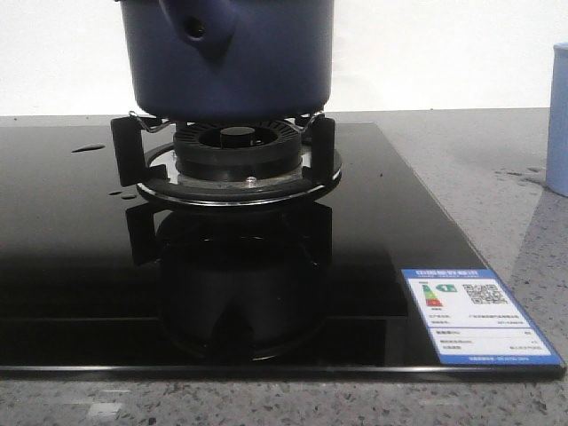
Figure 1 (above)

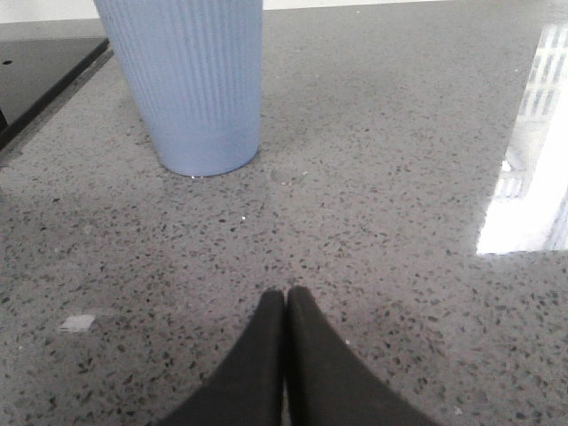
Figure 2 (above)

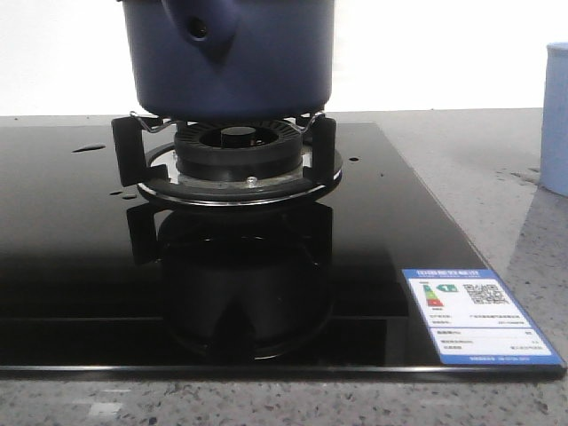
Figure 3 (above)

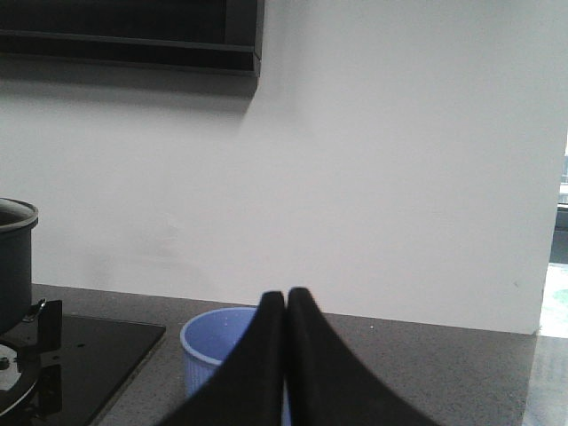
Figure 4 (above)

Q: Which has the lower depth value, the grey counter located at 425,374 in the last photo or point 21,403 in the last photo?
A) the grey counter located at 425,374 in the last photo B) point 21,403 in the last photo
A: B
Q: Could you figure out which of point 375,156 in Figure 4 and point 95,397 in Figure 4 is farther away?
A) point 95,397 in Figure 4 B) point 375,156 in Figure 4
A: B
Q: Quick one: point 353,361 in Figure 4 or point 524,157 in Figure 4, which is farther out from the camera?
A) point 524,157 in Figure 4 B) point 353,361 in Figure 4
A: A
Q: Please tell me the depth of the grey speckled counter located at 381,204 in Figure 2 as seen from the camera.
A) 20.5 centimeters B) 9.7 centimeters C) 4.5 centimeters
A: A
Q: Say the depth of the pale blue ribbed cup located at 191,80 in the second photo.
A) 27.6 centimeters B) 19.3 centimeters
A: B
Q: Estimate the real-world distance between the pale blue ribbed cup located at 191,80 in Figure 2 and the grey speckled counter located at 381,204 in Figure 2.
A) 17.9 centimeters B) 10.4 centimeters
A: B
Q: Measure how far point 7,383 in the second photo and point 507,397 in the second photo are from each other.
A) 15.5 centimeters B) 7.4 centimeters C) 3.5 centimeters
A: A
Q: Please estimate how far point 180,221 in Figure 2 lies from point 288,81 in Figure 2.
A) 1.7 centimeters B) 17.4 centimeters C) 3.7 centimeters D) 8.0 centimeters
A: B
